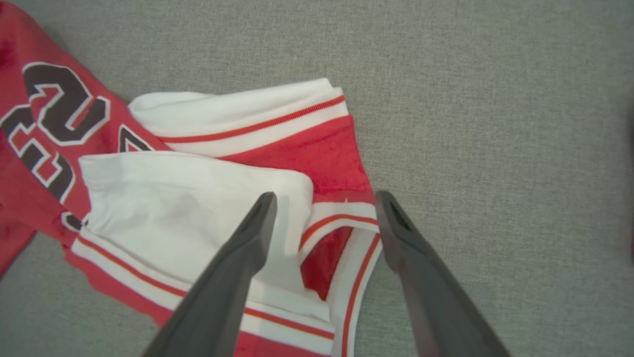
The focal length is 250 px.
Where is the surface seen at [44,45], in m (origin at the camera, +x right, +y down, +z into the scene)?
(-0.212, -0.104, 0.177)

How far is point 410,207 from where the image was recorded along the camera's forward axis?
6.40 inches

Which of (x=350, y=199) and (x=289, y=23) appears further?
(x=289, y=23)

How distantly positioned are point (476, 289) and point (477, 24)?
18.4 centimetres

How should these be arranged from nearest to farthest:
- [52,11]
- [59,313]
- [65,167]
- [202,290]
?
1. [202,290]
2. [65,167]
3. [59,313]
4. [52,11]

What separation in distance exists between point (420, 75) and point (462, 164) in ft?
0.22

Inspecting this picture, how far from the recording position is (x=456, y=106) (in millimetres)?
167

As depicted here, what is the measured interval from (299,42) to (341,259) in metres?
0.16

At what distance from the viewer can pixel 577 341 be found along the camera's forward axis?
0.15m

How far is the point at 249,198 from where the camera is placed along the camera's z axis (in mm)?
134

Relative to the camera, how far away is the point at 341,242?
158mm

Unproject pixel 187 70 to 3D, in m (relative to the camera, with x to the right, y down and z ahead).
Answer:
(-0.097, -0.082, 0.183)

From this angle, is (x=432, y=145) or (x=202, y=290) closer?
(x=202, y=290)

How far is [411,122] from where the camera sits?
0.17m

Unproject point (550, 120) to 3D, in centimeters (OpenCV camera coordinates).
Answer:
(15.8, -3.9, 16.3)

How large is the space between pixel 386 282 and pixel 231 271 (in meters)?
0.12

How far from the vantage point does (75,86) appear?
0.534 feet

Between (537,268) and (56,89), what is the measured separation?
33.6 cm

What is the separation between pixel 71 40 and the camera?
0.20 metres

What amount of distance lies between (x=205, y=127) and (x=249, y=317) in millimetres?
117

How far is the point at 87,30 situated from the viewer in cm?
19.7

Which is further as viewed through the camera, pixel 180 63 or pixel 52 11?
pixel 52 11

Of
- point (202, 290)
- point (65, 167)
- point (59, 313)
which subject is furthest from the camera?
point (59, 313)
